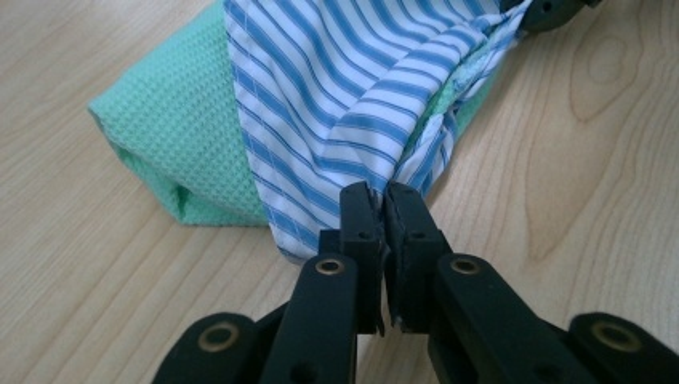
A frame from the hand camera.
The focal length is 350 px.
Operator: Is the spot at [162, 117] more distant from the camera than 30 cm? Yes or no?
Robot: no
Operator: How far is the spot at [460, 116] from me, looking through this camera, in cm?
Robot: 12.9
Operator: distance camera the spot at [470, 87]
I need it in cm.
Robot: 12.2
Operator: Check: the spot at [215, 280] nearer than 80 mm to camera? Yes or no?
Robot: no
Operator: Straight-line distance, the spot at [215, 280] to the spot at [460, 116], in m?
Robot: 0.108
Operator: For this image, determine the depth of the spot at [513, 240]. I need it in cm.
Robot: 11.3
